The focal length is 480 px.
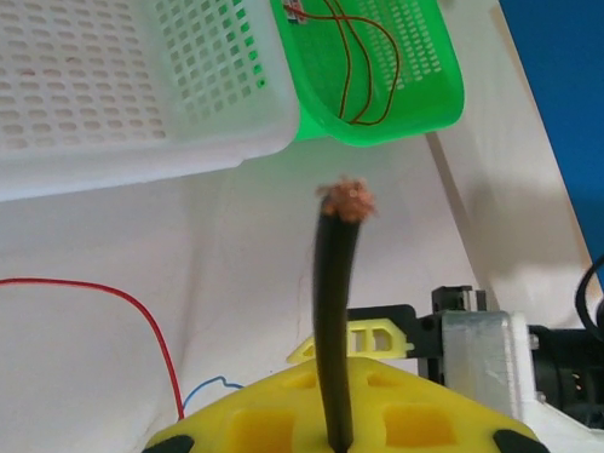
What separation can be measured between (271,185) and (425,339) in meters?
0.246

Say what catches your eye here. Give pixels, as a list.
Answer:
- black cable (334, 315)

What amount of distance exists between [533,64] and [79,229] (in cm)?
55.3

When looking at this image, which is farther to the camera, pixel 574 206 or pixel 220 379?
pixel 574 206

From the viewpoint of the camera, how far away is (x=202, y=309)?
0.365m

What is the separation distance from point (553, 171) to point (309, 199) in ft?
1.162

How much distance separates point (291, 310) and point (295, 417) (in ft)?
1.145

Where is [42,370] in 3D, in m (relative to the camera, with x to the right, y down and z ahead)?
(-0.151, 0.084, 0.292)

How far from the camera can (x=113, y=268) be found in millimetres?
329

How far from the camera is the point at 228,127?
0.347 metres

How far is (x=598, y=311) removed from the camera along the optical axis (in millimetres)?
218

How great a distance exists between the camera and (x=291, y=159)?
0.457 metres

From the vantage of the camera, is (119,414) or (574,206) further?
(574,206)

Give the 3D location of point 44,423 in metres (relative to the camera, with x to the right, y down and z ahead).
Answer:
(-0.147, 0.112, 0.287)

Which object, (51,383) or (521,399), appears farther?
(51,383)

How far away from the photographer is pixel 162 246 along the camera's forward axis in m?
0.355

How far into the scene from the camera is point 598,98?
54.1 cm

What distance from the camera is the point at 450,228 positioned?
62.1cm
